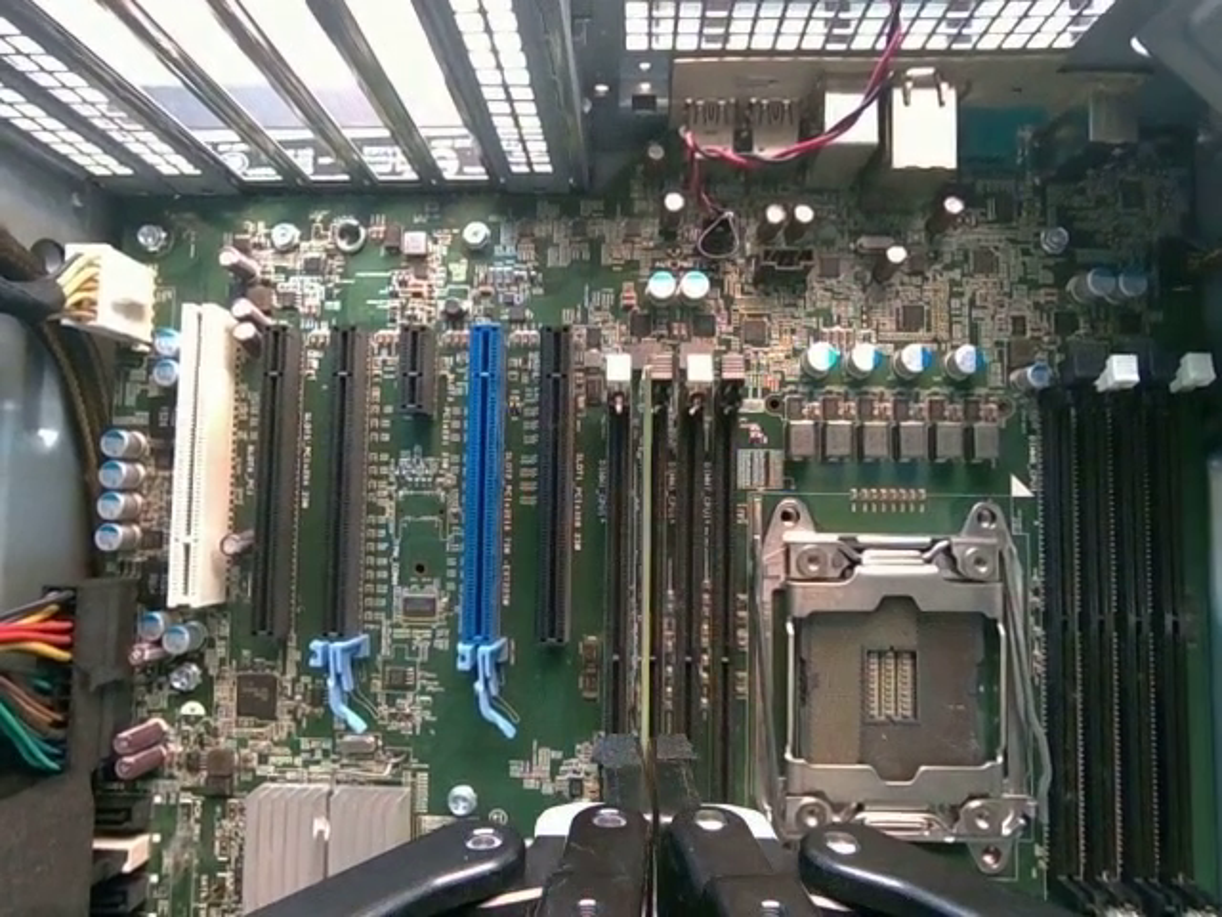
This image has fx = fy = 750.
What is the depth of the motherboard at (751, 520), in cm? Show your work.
Physical size ≈ 31.8 cm
Edge pixels: (98, 542), (1199, 506)
Size in the image = √((1199 - 98)² + (542 - 506)²) = 1102 px
Distance from the camera = focal length · physical size / size in the image = 750 · 31.8 / 1102 = 21.6 cm
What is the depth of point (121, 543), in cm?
21.6
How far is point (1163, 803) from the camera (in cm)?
20.7
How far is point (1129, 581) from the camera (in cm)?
21.0
